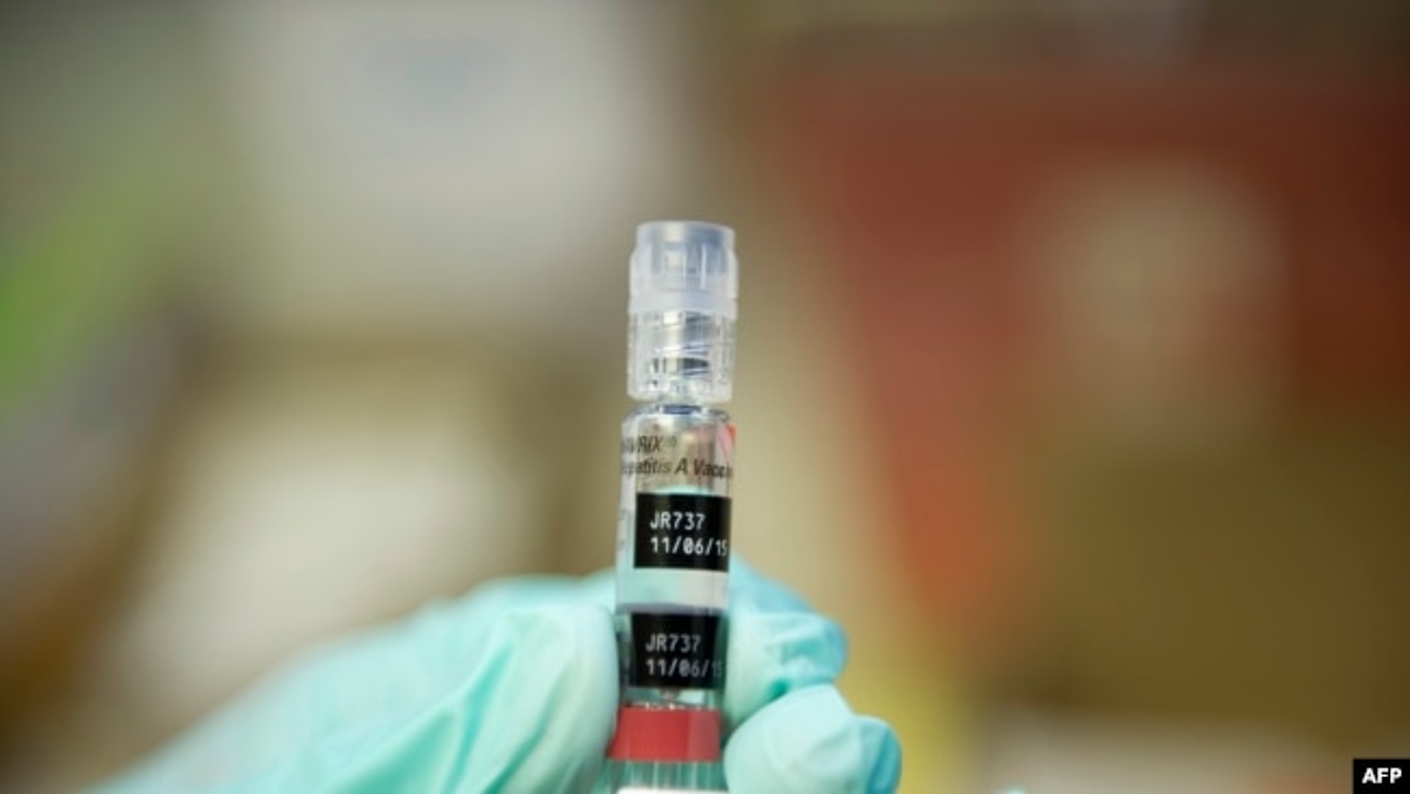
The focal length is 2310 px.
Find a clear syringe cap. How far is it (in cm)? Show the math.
Position in the image: (682, 313)
Edge pixels: (677, 400), (686, 222)
Apparent span = √((686 - 677)² + (400 - 222)²) = 178 px
Physical span ≈ 1.4 cm
Distance = focal length × physical span / apparent span = 2310 × 1.4 / 178 = 18.2 cm
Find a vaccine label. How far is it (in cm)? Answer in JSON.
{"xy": [677, 651], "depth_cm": 17.6}
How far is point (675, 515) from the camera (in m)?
0.177
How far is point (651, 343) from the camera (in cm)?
18.2
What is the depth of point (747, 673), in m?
0.182
